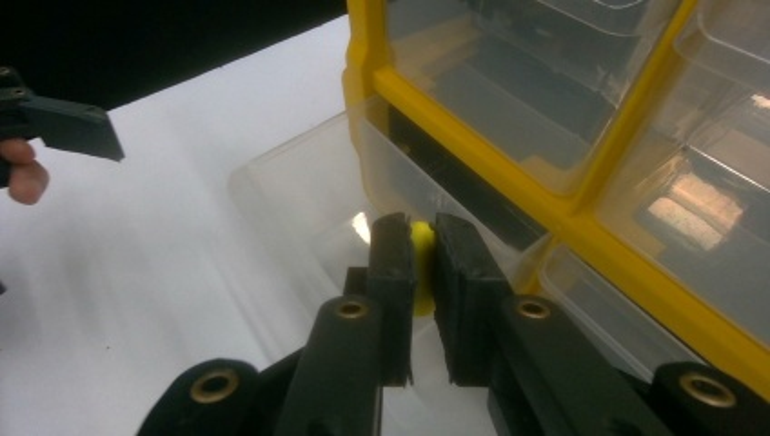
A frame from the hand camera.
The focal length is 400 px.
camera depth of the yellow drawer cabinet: 4.6 inches
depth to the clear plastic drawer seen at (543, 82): 5.5 inches
